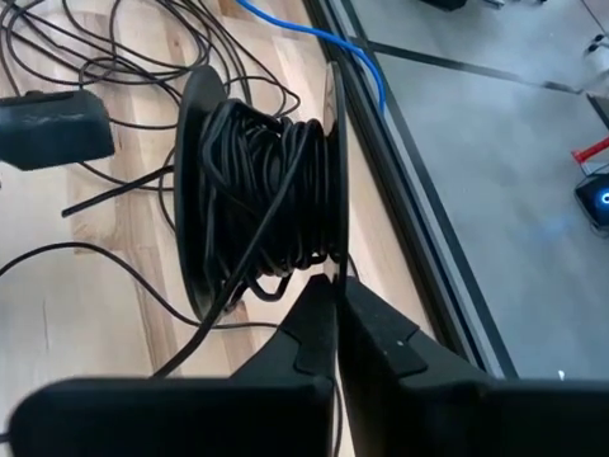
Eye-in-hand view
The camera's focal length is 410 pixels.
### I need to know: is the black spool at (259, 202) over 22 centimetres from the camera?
No.

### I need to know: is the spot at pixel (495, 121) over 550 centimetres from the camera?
No.

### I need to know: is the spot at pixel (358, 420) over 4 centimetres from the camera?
Yes.

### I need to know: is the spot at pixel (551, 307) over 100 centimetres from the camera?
Yes.

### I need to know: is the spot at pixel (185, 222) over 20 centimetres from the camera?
No.

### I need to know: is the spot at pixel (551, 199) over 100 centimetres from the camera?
Yes.

